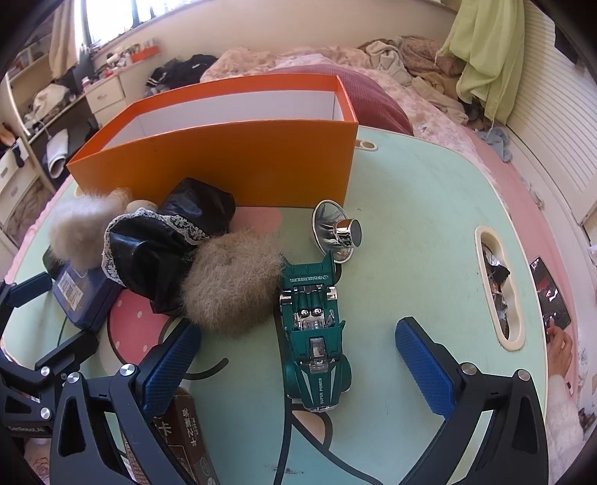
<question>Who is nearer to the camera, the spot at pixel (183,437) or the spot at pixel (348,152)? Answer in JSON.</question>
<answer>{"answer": "spot at pixel (183,437)"}</answer>
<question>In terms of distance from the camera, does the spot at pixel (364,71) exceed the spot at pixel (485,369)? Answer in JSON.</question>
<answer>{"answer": true}</answer>
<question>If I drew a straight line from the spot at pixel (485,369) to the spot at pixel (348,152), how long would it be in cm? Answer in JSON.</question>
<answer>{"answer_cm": 16.6}</answer>
